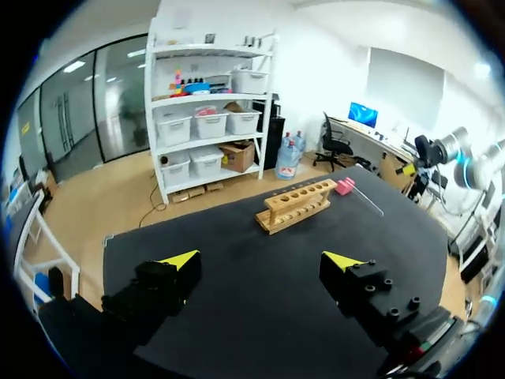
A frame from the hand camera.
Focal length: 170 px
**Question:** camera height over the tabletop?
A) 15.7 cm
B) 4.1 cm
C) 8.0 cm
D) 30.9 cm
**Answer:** D

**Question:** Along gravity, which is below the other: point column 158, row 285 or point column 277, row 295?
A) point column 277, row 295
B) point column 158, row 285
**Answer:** A

